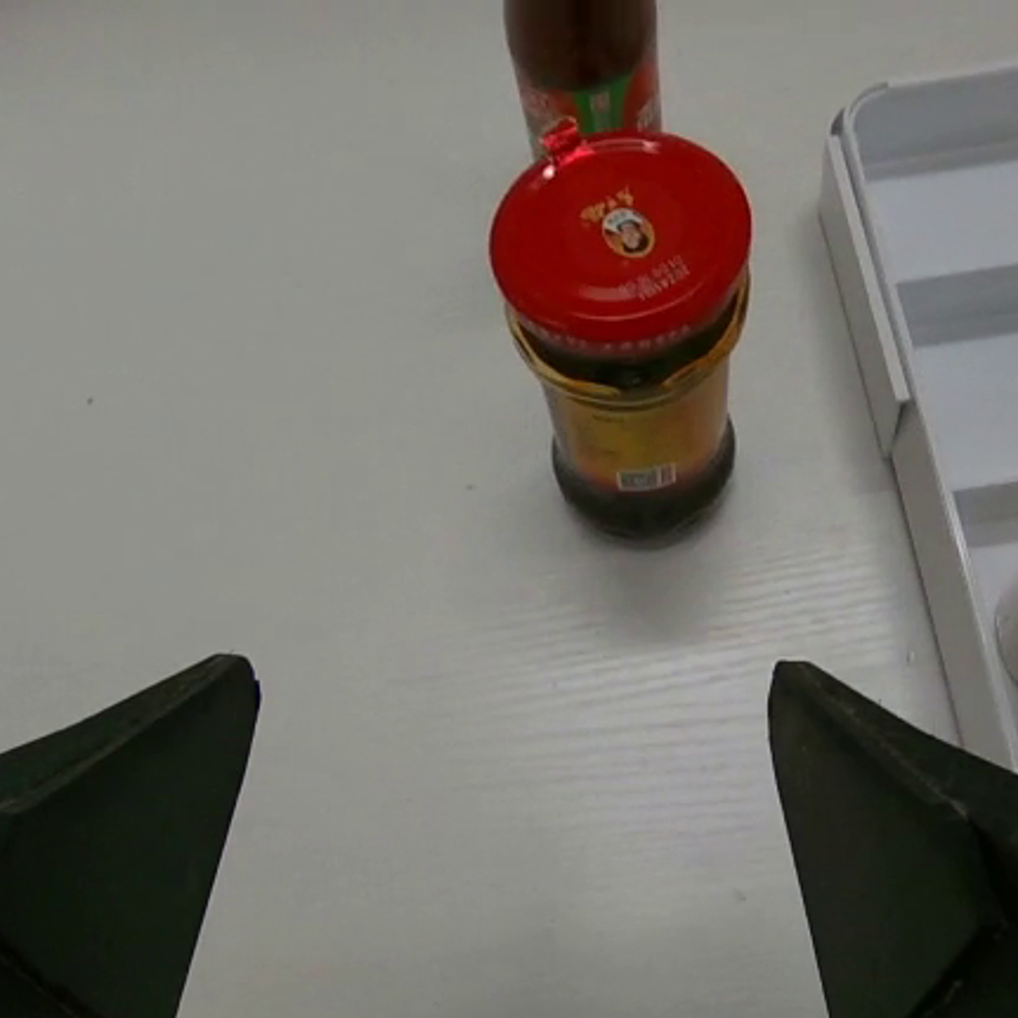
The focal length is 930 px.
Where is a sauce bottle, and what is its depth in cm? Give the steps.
Pixel: (586, 53)
Endpoints: (518, 79), (655, 73)
Apparent size = sqrt((655 - 518)**2 + (79 - 73)**2) = 137 px
Physical size ~ 4.8 cm
Distance from the camera = focal length * physical size / apparent size = 930 * 4.8 / 137 = 32.6 cm
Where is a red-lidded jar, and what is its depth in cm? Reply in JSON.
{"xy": [622, 235], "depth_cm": 22.7}
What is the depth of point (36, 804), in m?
0.089
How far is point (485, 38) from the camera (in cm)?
44.9
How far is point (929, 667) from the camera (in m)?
0.310
